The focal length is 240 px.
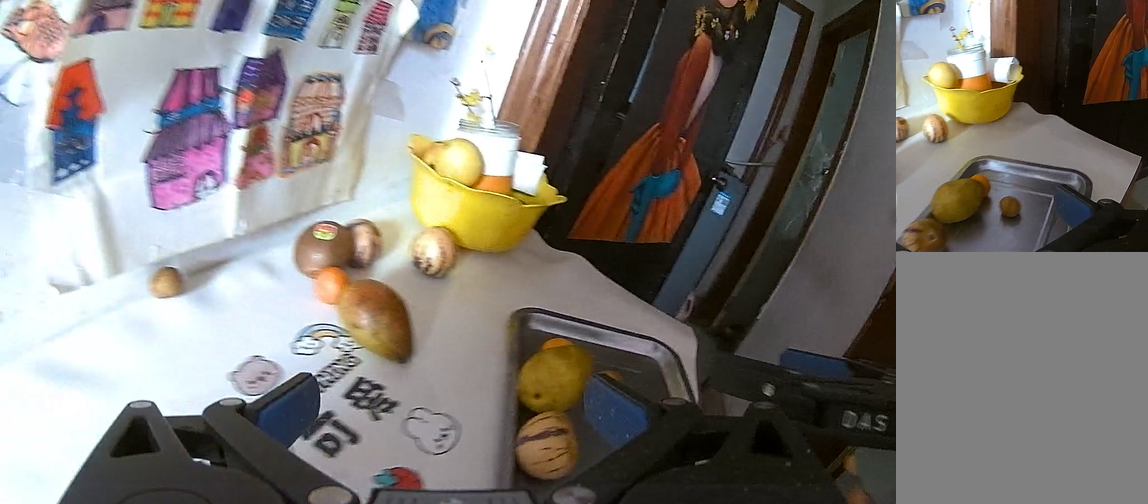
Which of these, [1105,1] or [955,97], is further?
[1105,1]

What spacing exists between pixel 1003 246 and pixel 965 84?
0.328 m

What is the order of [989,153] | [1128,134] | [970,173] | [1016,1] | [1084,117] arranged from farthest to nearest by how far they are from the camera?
[1128,134], [1084,117], [1016,1], [989,153], [970,173]

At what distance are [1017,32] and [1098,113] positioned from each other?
518 millimetres

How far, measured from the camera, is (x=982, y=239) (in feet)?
0.910

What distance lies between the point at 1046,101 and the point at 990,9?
1.146ft

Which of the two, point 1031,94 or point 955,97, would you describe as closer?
point 955,97

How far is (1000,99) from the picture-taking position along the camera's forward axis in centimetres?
48.8

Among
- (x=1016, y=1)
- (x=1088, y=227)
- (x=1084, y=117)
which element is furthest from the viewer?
(x=1084, y=117)

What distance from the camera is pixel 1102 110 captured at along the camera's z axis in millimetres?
941

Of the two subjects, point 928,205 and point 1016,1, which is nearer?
point 928,205

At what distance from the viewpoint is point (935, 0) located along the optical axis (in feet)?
1.625

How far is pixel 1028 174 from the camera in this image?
0.386m

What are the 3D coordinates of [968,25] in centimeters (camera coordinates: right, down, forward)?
(-12.1, -24.5, 55.0)

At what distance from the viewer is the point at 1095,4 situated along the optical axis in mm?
712

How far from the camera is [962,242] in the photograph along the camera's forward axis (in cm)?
27.0

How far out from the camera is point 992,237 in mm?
281

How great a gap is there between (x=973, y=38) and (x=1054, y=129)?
0.906 ft

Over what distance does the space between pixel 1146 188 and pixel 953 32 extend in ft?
4.375

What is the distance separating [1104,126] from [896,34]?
840 millimetres

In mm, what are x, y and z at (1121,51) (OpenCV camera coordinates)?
(384, -274, 841)

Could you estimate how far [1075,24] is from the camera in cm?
71.6

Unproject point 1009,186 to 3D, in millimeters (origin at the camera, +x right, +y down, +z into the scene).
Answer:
(-18, 91, 365)
